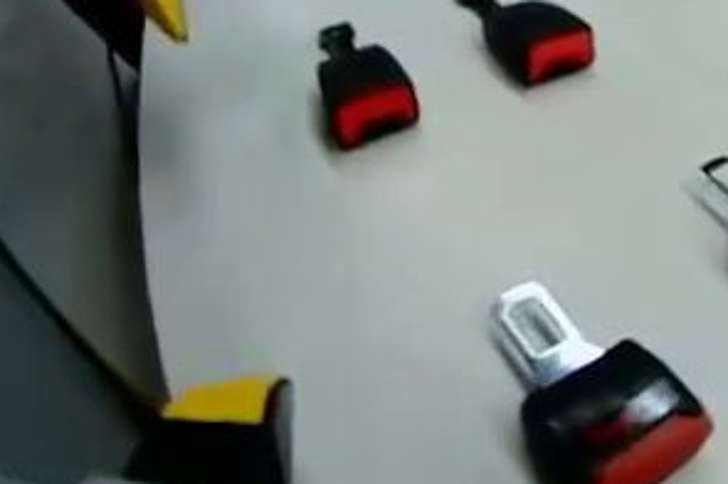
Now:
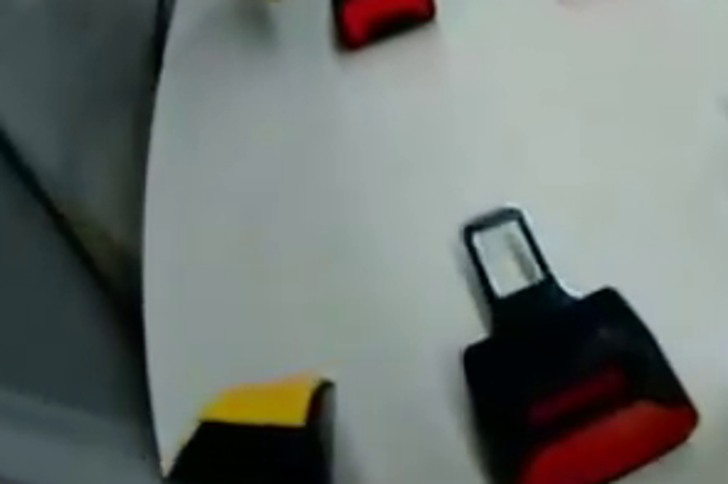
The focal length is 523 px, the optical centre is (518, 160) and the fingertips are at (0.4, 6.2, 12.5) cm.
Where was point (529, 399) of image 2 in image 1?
[586, 428]
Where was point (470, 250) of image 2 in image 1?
[499, 322]
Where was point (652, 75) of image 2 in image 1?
[618, 164]
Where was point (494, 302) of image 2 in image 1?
[532, 362]
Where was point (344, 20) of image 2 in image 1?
[337, 124]
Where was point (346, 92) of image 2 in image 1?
[347, 190]
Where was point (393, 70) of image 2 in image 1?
[388, 169]
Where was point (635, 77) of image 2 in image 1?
[604, 167]
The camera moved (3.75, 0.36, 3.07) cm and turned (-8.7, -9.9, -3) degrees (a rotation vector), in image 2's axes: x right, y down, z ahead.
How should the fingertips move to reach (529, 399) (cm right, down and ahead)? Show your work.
Same point in image 1: (586, 428)
Lens distortion: noticeable, but triangulation still works here
Without the rotation = (586, 428) rotated by (8.7, 9.9, 3) degrees = (662, 347)
Shift in x = 662 - 529 = 133 px
Pixels from centre = 662 - 518 = 144 px
Depth = (focal length × move right - pixels from centre × move ahead) / shift = (523 × 3.75 - 144 × 3.07) / 133 = (1961.25 - 442.08) / 133 = 1519.17 / 133 = 11.4 cm
Right of the camera ≈ 0.3 cm
Down from the camera ≈ 5.6 cm
Offset = (right, down, depth) - fingertips = (0.3, 5.6, 11.4) - (0.4, 6.2, 12.5) = (-0.1, -0.6, -1.1) cm
Between the fingers? yes
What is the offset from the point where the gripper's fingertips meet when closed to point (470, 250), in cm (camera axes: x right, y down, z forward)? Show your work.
Same point in image 1: (499, 322)
Lens distortion: small
Without the rotation = (499, 322) rotated by (8.7, 9.9, 3) degrees = (583, 240)
Shift in x = 583 - 470 = 113 px
Pixels from centre = 583 - 518 = 65 px
Depth = (focal length × move right - pixels from centre × move ahead) / shift = (523 × 3.75 - 65 × 3.07) / 113 = (1961.25 - 199.55) / 113 = 1761.7 / 113 = 15.6 cm
Right of the camera = (x - centre x) × depth / focal length = (470 - 518) × 15.6 / 523 = -1.4 cm
Down from the camera = (y - centre y) × depth / focal length = (250 - 160) × 15.6 / 523 = 2.7 cm
Offset = (right, down, depth) - fingertips = (-1.4, 2.7, 15.6) - (0.4, 6.2, 12.5) = (-1.8, -3.5, 3.1) cm
Between the fingers? no
